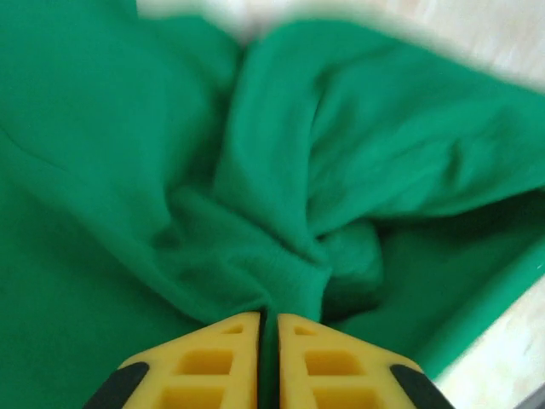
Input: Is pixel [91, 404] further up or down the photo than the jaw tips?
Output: down
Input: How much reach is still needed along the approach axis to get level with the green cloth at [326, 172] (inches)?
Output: 3.0 inches
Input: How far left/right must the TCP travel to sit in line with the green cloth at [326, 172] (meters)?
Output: 0.026 meters to the right
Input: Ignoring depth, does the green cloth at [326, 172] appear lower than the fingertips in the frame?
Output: no
